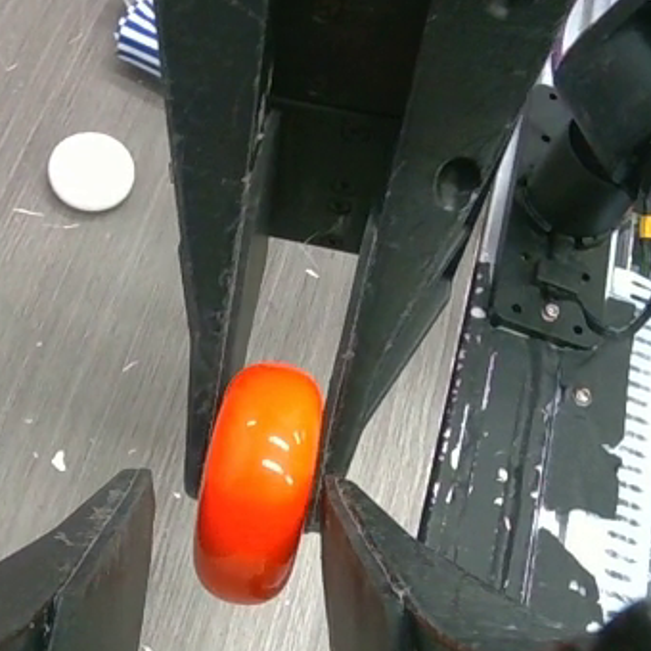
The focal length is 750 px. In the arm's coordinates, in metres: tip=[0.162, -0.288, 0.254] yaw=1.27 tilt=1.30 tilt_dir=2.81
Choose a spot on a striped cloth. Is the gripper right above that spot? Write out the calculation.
Striped cloth: at (138, 25)
Spot straight below the gripper: (176, 632)
Gap right in the picture ≈ -0.041 m
Gap up in the picture ≈ 0.348 m
Picture right, in the arm's axes = (cos(yaw), sin(yaw)) = (cos(1.27), sin(1.27)) = (0.296, 0.955)
Picture up, in the arm's axes = (-sin(yaw), cos(yaw)) = (-0.955, 0.296)
Move = gap right · picture right + gap up · picture up = -0.041 · (0.296, 0.955) + 0.348 · (-0.955, 0.296) = (-0.344, 0.064) m
New position = tip + move = (0.162, -0.288) + (-0.344, 0.064) = (-0.182, -0.224) m
Length of the move = √((-0.344)² + 0.064²) = 0.350 m
Lined up (within 0.02 m)? 0.350 ≥ 0.02, so no
